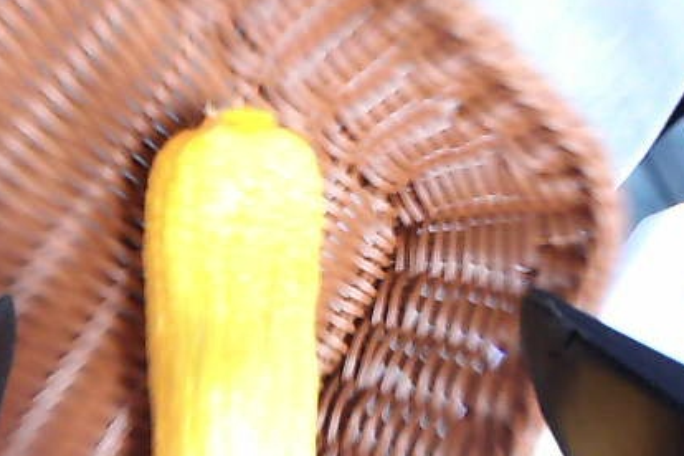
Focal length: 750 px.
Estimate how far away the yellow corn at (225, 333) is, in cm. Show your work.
Physical size ≈ 4.6 cm
Edges: (145, 332), (315, 336)
Size in pixels = √((315 − 145)² + (336 − 332)²) = 170 px
Distance = focal length × physical size ÷ size in pixels = 750 × 4.6 ÷ 170 = 20.3 cm
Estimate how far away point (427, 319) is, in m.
0.231
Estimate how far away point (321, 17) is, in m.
0.225
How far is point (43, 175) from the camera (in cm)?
20.4
